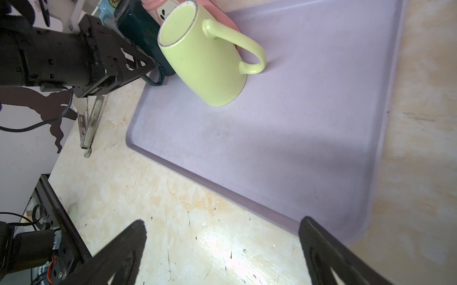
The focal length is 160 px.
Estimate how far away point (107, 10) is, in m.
0.340
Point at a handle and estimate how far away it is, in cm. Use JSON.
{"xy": [215, 30], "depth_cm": 16.4}
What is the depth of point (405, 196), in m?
0.129
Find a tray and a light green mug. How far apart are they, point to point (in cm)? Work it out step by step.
Tray: pixel (284, 149), depth ≈ 18.2 cm
Light green mug: pixel (196, 42), depth ≈ 16.7 cm
Offset in the image plane ≈ 14.5 cm
Depth offset = 18.2 - 16.7 = 1.5 cm
Straight-line distance = √(offset in the image plane² + depth offset²) = √(14.5² + 1.5²) = 14.6 cm
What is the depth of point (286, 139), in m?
0.184
